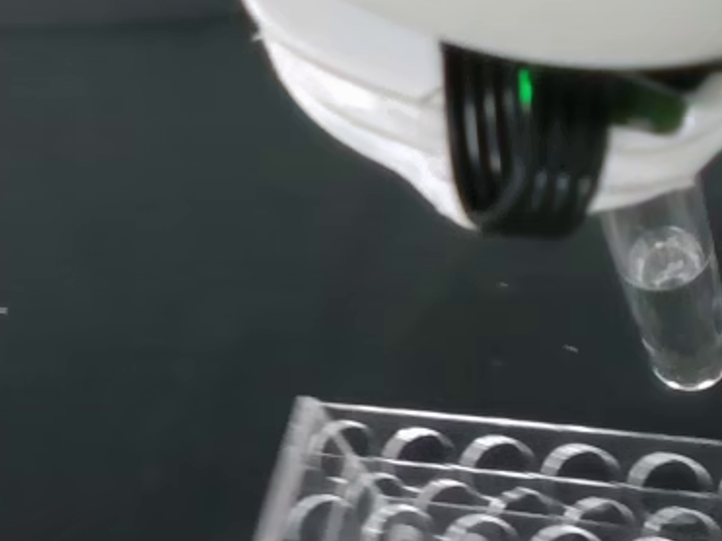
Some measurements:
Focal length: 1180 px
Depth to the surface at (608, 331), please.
43.1 centimeters.
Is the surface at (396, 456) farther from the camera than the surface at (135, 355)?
Nope.
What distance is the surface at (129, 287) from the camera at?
51.5 centimeters.
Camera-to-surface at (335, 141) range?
52.9 centimeters.
